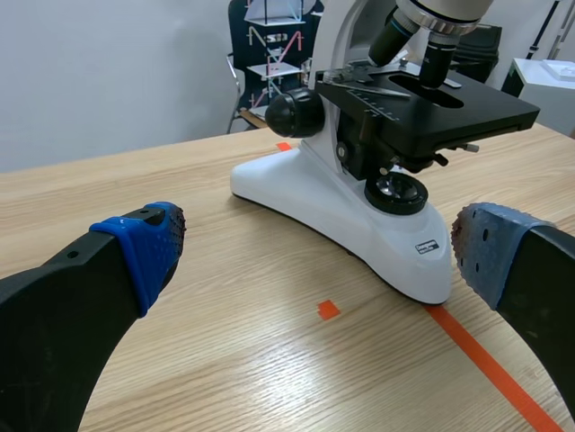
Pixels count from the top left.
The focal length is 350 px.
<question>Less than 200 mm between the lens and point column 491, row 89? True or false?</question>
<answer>false</answer>
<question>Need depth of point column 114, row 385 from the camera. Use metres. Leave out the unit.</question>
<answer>0.279</answer>
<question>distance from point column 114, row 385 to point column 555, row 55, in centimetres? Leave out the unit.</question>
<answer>260.1</answer>
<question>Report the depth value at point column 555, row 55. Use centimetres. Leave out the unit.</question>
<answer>198.3</answer>
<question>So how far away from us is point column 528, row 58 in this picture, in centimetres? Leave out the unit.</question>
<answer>204.3</answer>
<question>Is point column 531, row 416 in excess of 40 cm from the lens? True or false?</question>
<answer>false</answer>
